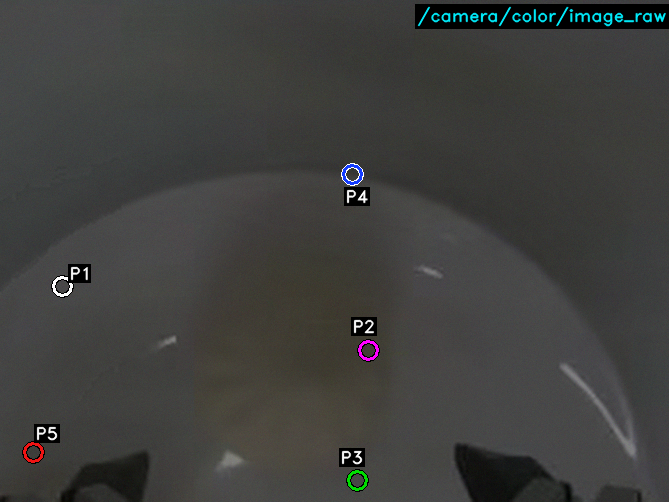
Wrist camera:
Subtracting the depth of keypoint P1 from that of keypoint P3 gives 4.2cm.
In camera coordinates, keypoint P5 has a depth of 26.6cm.
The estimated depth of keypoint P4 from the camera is 31.3cm.
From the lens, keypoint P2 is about 30.3cm away.
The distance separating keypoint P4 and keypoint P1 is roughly 12.4cm.
